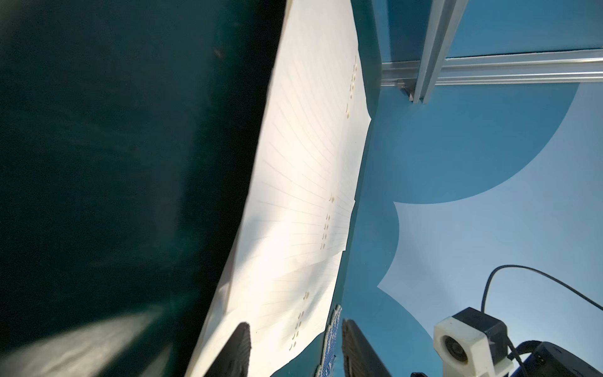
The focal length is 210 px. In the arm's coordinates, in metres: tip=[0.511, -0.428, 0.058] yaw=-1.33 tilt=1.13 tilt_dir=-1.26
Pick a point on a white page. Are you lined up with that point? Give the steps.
White page: pixel (292, 237)
Going straight down, the gripper lands at: (239, 294)
Error right in the image ~ 0.054 m
Error up in the image ~ 0.001 m
Image right, in the arm's axes = (cos(yaw), sin(yaw)) = (cos(-1.33), sin(-1.33)) = (0.238, -0.971)
Image up, in the arm's axes = (-sin(yaw), cos(yaw)) = (0.971, 0.238)
Move = error right * image right + error up * image up = 0.054 * (0.238, -0.971) + 0.001 * (0.971, 0.238) = (0.014, -0.052) m
Target = tip + move = (0.511, -0.428) + (0.014, -0.052) = (0.525, -0.480) m
Length of the move = sqrt(0.014**2 + (-0.052)**2) = 0.054 m
Lined up (within 0.02 m)? 0.054 >= 0.02, so no
